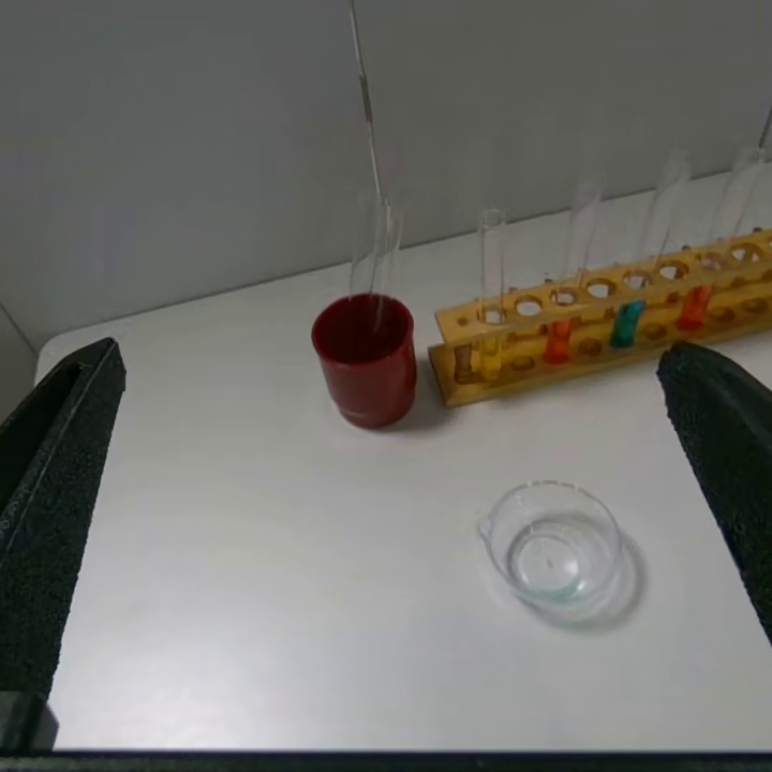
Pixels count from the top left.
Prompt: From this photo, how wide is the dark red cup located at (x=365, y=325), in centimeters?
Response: About 7.4 centimeters.

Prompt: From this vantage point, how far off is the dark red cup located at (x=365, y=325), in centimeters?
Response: Roughly 59.2 centimeters from the viewpoint.

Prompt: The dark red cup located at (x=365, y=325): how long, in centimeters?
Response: 11.0 centimeters.

